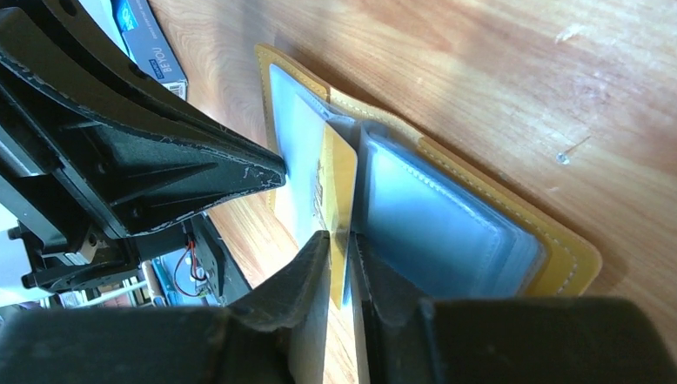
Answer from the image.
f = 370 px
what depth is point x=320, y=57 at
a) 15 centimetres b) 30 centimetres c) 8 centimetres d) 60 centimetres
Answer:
a
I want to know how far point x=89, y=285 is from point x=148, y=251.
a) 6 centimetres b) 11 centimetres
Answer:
a
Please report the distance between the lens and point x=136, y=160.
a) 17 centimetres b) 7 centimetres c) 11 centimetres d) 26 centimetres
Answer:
a
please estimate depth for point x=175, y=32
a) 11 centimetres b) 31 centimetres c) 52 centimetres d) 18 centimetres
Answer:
b
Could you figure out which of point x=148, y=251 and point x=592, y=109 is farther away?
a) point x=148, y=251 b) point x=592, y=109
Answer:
a
